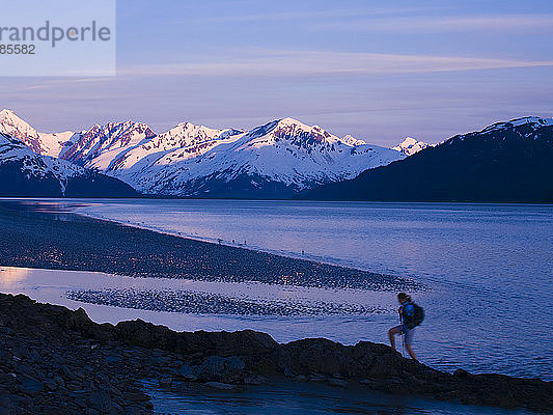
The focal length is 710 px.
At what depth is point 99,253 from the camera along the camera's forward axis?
5233 cm

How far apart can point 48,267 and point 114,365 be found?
27073 mm

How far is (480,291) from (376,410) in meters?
24.2

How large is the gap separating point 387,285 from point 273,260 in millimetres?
14368

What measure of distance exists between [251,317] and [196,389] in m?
10.9

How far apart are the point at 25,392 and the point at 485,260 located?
48.8 metres

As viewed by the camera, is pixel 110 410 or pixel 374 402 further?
pixel 374 402

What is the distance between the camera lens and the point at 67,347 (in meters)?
18.9

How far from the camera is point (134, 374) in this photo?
1716cm

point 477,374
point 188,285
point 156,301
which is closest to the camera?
point 477,374

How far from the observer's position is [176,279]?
38.6 meters

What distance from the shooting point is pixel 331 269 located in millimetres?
47406

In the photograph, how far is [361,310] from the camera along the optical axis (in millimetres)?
29748

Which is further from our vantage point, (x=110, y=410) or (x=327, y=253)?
(x=327, y=253)

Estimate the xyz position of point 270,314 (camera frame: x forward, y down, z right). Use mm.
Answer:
(28061, 4235, -246)

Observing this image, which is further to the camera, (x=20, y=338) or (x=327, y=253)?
(x=327, y=253)

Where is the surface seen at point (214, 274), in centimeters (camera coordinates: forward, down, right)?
(4175, 393, -365)

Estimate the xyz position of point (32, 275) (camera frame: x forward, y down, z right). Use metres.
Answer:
(38.52, 3.69, -13.23)

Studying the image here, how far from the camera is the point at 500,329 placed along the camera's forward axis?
25.9 metres

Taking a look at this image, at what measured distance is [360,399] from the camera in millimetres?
16250

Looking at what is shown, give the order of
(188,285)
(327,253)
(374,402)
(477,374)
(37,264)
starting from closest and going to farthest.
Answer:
1. (374,402)
2. (477,374)
3. (188,285)
4. (37,264)
5. (327,253)

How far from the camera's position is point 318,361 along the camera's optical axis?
716 inches

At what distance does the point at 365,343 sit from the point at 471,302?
52.1ft
